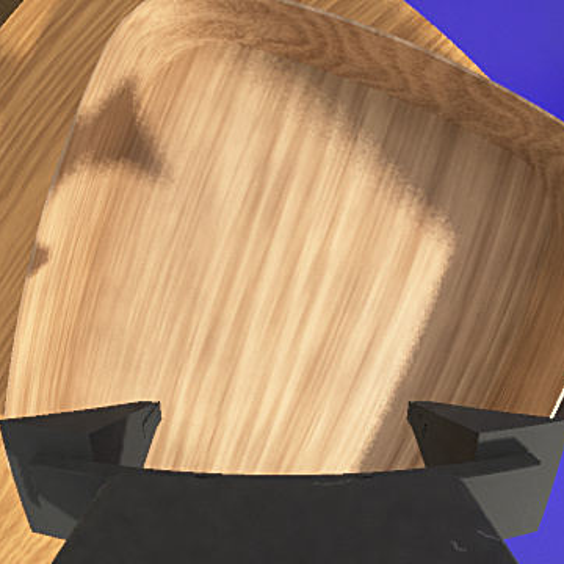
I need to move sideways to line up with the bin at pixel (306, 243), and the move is 1.3 cm right.
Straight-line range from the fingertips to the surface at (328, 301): 12.0 cm.
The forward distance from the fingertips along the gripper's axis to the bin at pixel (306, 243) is 11.7 cm.
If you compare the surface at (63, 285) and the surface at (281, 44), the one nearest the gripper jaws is the surface at (63, 285).
